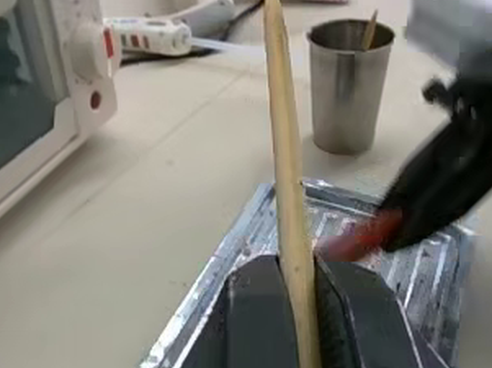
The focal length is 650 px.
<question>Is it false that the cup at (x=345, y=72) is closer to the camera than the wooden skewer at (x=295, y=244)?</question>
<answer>yes</answer>
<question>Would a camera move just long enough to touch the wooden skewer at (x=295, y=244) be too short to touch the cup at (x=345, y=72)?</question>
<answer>yes</answer>
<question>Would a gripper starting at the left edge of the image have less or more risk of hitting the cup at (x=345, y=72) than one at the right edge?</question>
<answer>less</answer>
